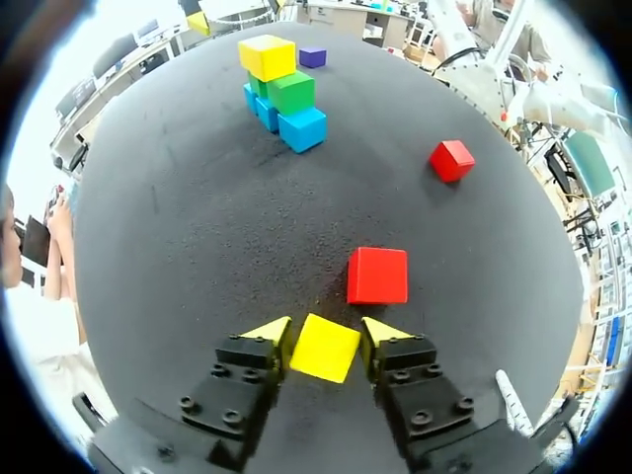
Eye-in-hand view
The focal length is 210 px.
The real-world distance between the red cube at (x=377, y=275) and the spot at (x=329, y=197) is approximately 0.075 m.
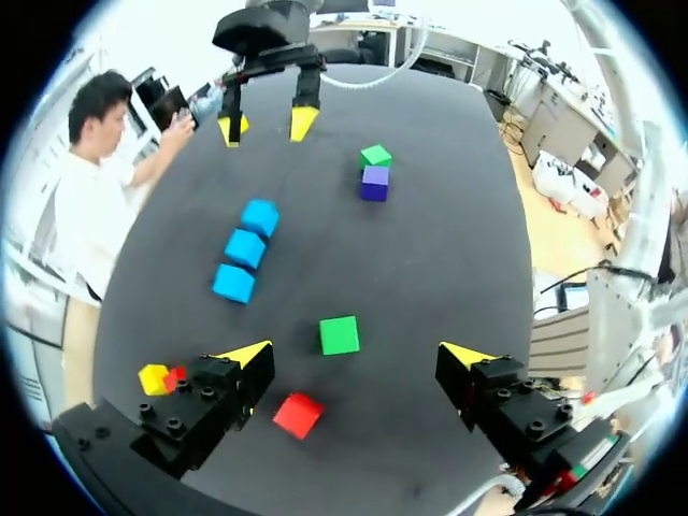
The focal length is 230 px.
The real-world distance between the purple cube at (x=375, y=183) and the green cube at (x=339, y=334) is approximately 0.166 m.
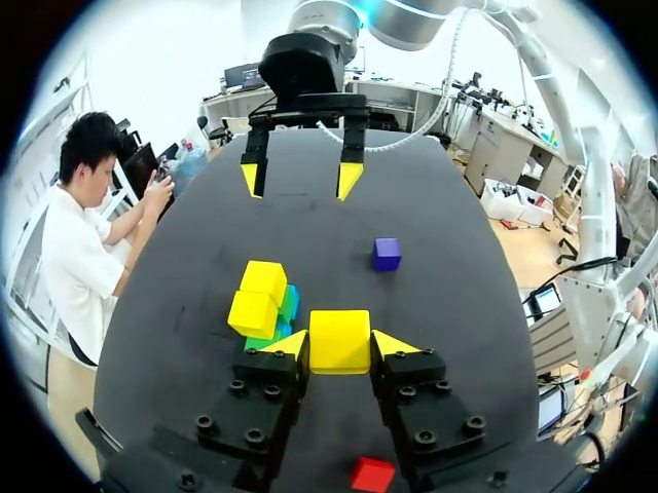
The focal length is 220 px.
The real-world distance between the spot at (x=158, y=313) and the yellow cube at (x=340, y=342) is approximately 0.301 m.
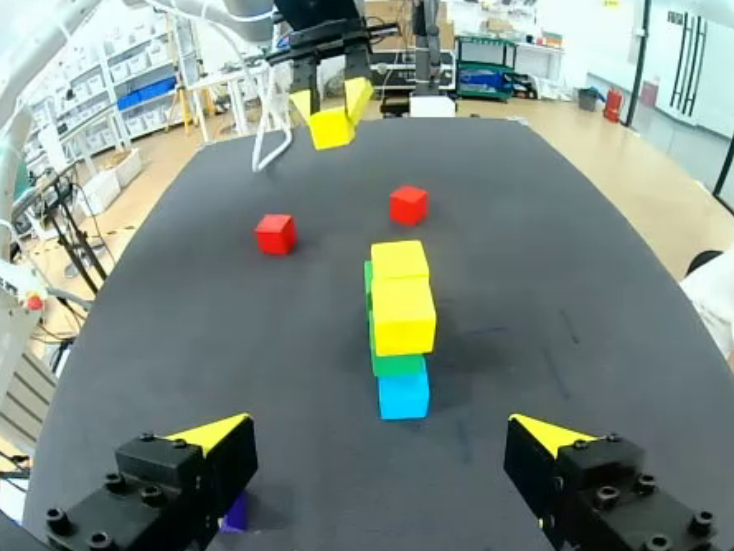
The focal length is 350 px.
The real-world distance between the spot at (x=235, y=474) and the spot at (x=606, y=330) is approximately 0.294 m.
